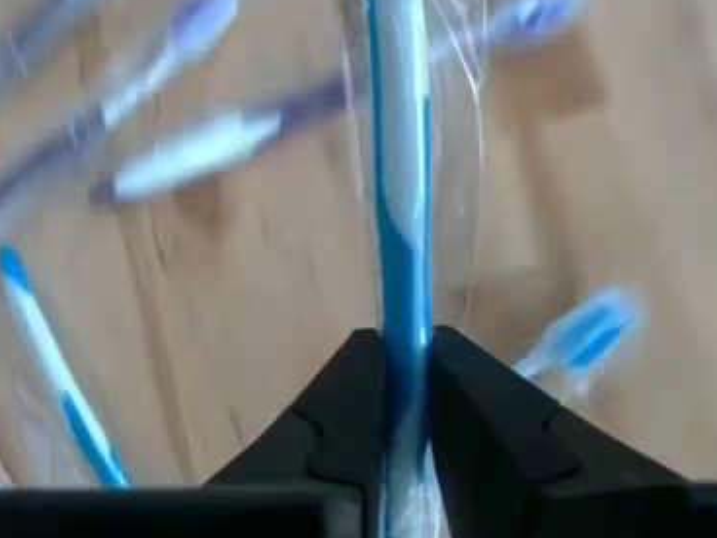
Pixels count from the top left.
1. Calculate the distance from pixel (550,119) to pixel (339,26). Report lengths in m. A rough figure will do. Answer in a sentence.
The actual distance between pixel (550,119) and pixel (339,26) is close to 0.08 metres.
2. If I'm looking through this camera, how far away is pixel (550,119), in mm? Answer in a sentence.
The camera sees pixel (550,119) at a depth of 227 millimetres.
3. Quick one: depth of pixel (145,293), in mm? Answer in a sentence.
The distance from the camera to pixel (145,293) is 216 millimetres.
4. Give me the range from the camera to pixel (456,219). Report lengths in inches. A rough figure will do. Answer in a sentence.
The z-distance from the camera to pixel (456,219) is 9 inches.
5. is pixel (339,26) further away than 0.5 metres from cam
no
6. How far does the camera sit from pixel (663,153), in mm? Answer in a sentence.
The range from the camera to pixel (663,153) is 226 millimetres.
